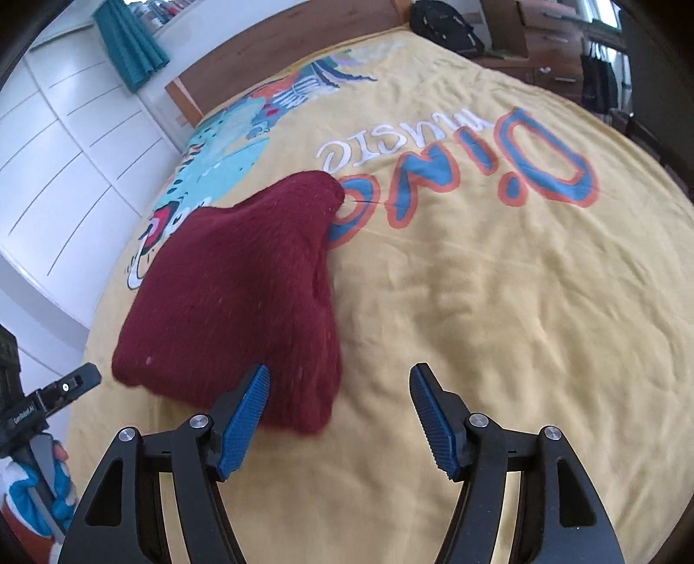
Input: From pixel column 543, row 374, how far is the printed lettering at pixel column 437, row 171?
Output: around 9 in
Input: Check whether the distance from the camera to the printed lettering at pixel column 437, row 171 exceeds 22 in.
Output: no
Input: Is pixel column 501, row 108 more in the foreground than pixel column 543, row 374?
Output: no
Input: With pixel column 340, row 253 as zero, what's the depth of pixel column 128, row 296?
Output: around 8 in
